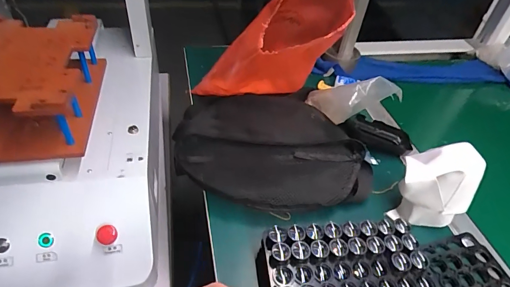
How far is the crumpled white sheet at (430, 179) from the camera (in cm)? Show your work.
Opposite edges: (387, 214), (484, 160)
Real size ≈ 15.6 cm
Apparent size = sqrt((484 - 387)^2 + (214 - 160)^2) = 111 px
Focal length ≈ 340 px
Depth = focal length * real size / apparent size = 340 * 15.6 / 111 = 47.8 cm
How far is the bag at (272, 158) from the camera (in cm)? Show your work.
Opposite edges: (174, 156), (363, 145)
Real size ≈ 31.3 cm
Apparent size = sqrt((363 - 174)^2 + (156 - 145)^2) = 189 px
Depth = focal length * real size / apparent size = 340 * 31.3 / 189 = 56.3 cm
